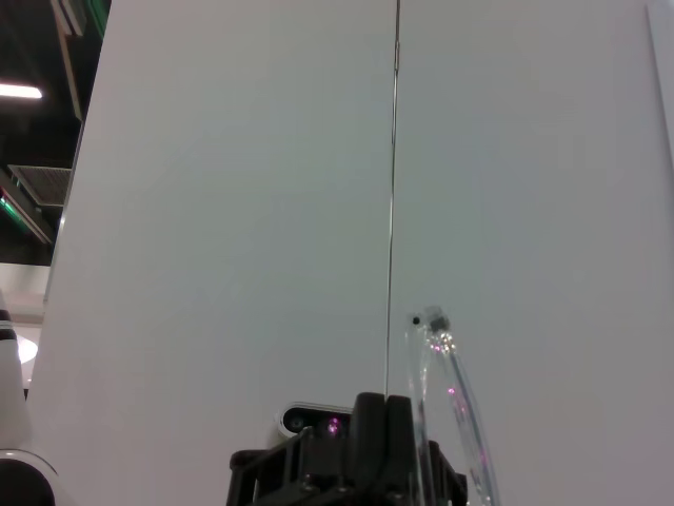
What's the depth to pixel (x=146, y=167)? Reply in plain English.
Depth: 0.823 metres.

In this photo, does pixel (x=531, y=482) lie less than 0.3 metres from the point the shot was taken from? True or false?
false

What distance separates pixel (x=362, y=251) from pixel (x=357, y=314)? Reply in plain English.
0.080 metres or so.

Let me know the depth of pixel (x=357, y=314). Reply in plain English.
It's 0.759 metres away.

